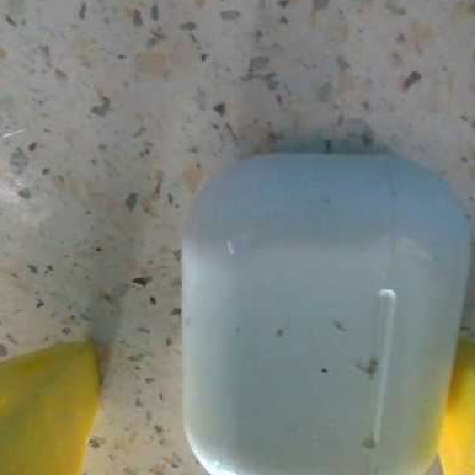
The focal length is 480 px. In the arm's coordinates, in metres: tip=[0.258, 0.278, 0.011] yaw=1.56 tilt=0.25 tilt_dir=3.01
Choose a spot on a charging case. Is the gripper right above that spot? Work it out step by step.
Charging case: at (326, 262)
Where the gripper would land: (260, 363)
Gap right in the image ≈ 0.009 m
Gap up in the image ≈ 0.028 m
Image right, in the arm's axes = (cos(yaw), sin(yaw)) = (cos(1.56), sin(1.56)) = (0.011, 1.000)
Image up, in the arm's axes = (-sin(yaw), cos(yaw)) = (-1.000, 0.011)
Move = gap right * image right + gap up * image up = 0.009 * (0.011, 1.000) + 0.028 * (-1.000, 0.011) = (-0.028, 0.009) m
Goal = tip + move = (0.258, 0.278) + (-0.028, 0.009) = (0.230, 0.287) m
Length of the move = sqrt((-0.028)^2 + 0.009^2) = 0.029 m
Lined up (within 0.02 m)? 0.029 >= 0.02, so no
